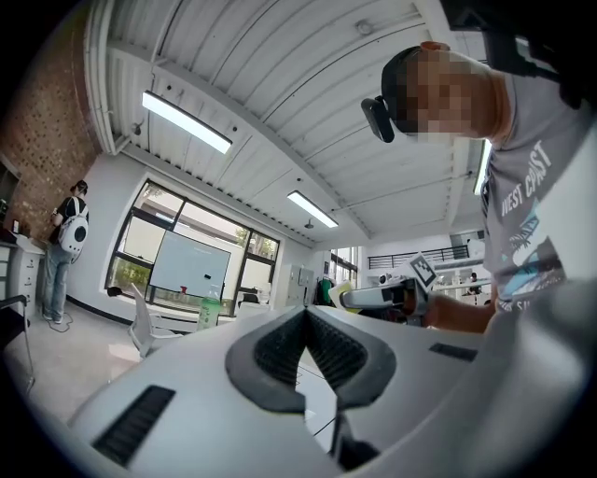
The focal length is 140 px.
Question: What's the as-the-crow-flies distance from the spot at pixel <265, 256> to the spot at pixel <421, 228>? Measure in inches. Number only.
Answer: 156.3

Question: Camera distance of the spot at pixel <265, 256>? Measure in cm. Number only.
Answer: 373.2

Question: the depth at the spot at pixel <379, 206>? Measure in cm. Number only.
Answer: 247.2

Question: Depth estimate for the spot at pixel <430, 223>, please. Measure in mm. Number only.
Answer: 2541

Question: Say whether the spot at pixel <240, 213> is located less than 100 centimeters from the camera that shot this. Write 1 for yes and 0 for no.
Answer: 0

